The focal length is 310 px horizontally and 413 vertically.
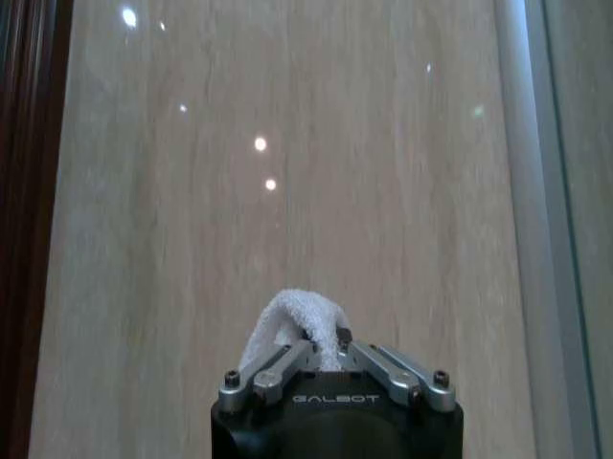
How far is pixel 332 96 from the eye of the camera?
1.203ft

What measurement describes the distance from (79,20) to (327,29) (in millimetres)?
288

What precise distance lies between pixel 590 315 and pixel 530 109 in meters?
0.172

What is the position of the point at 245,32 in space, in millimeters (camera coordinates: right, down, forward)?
(-76, -179, 370)

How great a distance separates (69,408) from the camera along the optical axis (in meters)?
0.310

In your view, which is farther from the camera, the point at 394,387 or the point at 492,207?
the point at 492,207

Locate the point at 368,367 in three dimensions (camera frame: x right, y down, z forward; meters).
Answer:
(0.032, 0.055, 0.169)

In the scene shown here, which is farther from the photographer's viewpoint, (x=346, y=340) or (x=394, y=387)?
(x=346, y=340)

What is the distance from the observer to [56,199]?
334 mm

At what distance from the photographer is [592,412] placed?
0.966 feet

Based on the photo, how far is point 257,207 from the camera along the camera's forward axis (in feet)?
1.133

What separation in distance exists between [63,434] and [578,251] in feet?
1.748

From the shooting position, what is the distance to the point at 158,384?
317 millimetres

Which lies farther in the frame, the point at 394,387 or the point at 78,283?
the point at 78,283

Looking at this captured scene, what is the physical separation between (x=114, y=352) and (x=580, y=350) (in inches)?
18.34

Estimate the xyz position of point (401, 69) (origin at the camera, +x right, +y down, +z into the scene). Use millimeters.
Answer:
(112, -149, 376)

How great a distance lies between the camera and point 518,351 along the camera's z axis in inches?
13.33

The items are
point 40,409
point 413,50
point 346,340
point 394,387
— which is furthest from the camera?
point 413,50

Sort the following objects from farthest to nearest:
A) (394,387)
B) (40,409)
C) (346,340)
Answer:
(40,409) → (346,340) → (394,387)

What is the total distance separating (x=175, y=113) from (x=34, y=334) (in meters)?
0.219

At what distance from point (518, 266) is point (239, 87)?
35.2cm

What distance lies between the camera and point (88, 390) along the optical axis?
0.313m

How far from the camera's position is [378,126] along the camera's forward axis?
365 millimetres
